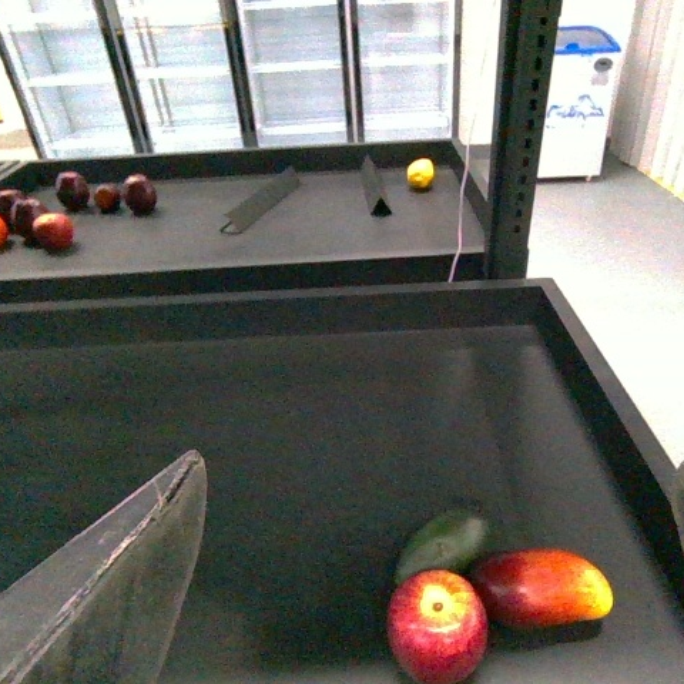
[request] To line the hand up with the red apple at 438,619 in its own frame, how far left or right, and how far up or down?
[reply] right by 2.6 cm, down by 32.2 cm
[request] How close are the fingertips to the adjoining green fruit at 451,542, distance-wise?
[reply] roughly 43.6 cm
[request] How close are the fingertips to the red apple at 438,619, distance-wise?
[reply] roughly 37.5 cm
